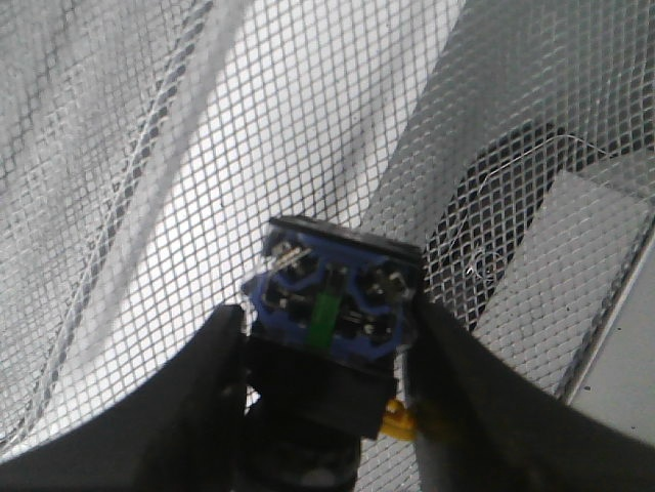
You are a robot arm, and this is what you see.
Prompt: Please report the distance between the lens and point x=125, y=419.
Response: 0.068 meters

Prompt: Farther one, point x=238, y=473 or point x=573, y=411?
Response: Point x=238, y=473

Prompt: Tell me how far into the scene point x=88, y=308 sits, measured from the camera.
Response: 0.240 meters

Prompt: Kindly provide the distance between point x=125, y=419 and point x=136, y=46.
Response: 0.190 meters

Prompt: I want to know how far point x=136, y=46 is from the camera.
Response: 0.218 meters

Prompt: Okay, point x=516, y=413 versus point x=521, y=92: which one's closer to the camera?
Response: Point x=516, y=413

